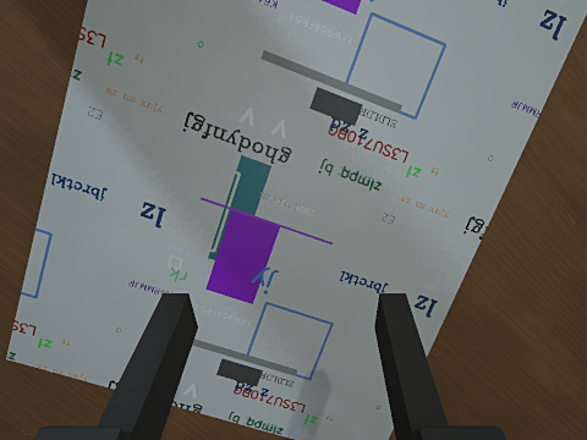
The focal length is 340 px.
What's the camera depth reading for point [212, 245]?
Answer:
6.8 in
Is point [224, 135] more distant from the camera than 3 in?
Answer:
yes
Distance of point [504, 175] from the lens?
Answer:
6.5 in
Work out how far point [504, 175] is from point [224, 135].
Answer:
5.4 in
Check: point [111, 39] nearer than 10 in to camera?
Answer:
yes
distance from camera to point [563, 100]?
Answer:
6.2 in
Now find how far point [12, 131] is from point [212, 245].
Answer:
4.1 in
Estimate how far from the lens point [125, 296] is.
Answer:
7.0 in
